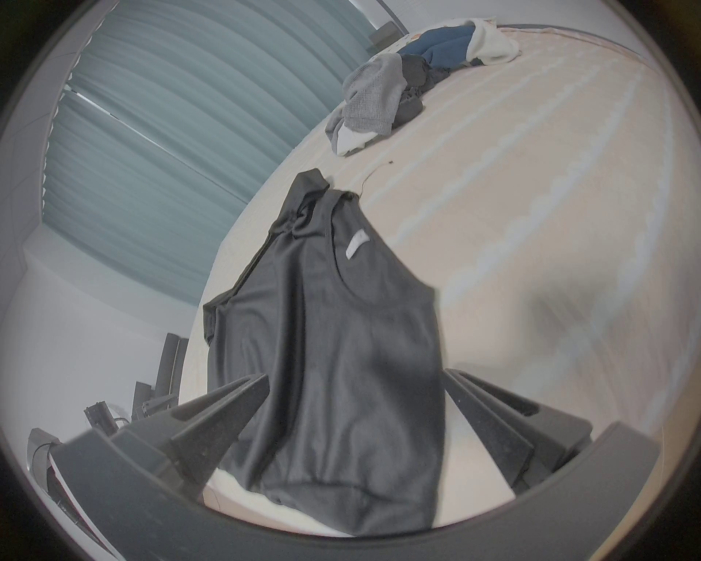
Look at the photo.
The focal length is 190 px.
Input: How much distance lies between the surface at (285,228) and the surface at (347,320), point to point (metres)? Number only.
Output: 0.236
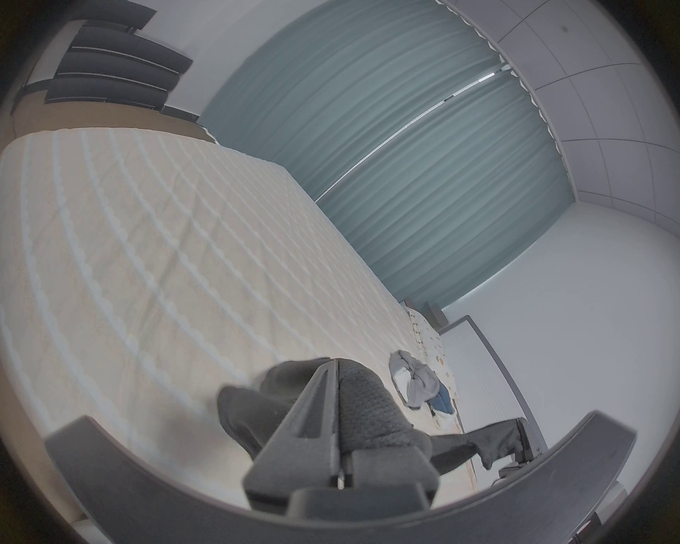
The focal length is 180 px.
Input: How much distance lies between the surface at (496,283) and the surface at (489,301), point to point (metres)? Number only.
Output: 0.253
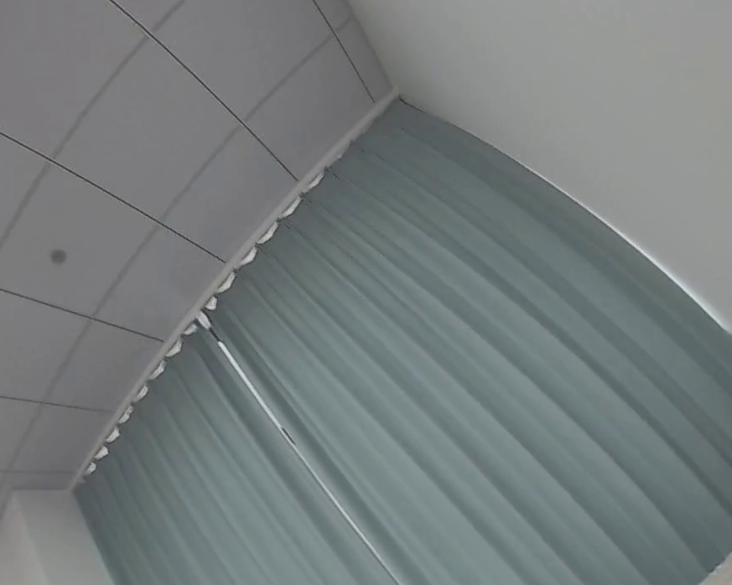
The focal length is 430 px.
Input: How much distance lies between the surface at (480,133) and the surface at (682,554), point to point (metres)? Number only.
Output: 2.022
